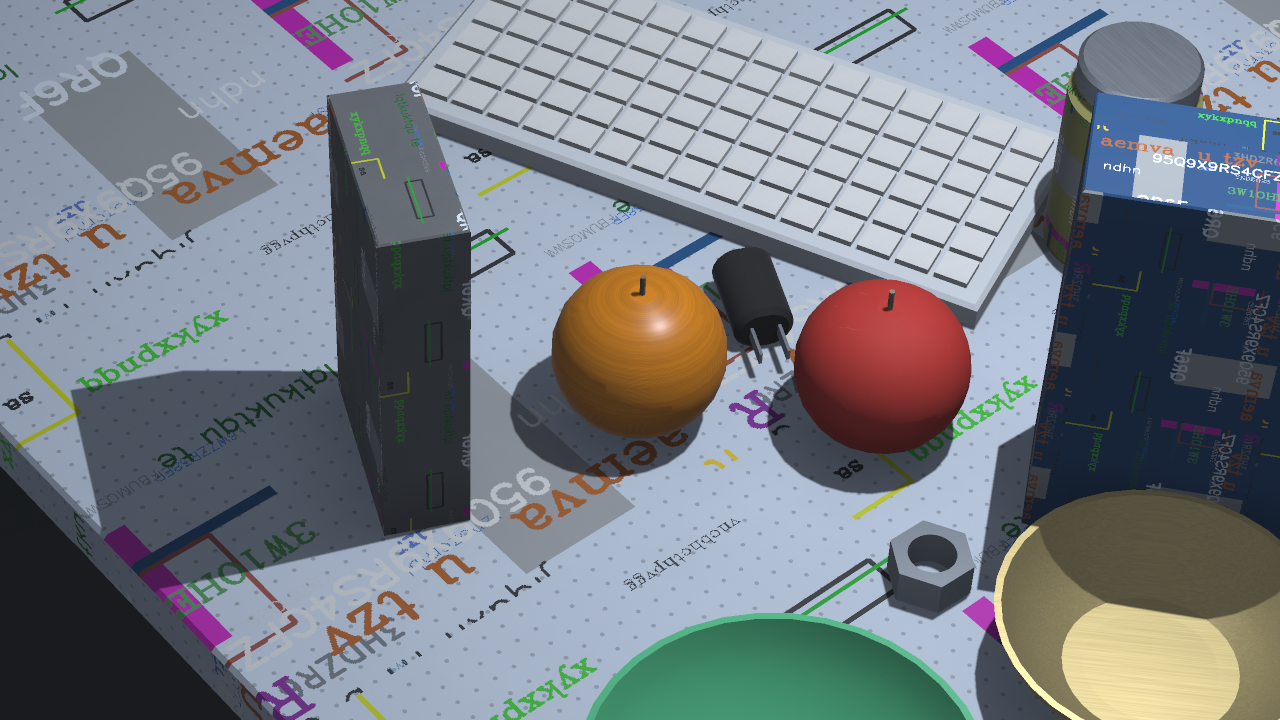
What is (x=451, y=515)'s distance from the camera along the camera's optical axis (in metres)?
1.383

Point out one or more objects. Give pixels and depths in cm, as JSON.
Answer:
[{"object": "box", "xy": [401, 305], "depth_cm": 128.5}, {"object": "nut", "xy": [936, 550], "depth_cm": 137.8}]

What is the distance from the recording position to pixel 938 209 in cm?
151.0

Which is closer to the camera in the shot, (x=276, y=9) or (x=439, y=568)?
(x=439, y=568)

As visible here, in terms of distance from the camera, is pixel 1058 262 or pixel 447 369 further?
pixel 1058 262

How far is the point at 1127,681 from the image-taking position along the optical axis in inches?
52.64

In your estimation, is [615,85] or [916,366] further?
[615,85]

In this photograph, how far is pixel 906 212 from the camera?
59.35 inches

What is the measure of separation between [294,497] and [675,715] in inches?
8.08

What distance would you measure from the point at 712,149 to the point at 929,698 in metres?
0.347

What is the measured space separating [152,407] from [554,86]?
10.39 inches

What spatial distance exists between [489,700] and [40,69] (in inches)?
17.39

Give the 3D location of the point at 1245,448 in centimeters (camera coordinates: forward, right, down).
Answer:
(134.2, 24.8, 3.6)

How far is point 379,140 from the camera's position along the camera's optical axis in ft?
4.266

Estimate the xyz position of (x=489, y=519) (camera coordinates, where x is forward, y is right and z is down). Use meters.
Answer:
(1.390, -0.064, 0.068)

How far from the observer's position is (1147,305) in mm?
1296

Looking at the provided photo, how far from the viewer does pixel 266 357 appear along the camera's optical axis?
4.761 ft

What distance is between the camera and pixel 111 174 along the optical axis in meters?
1.530
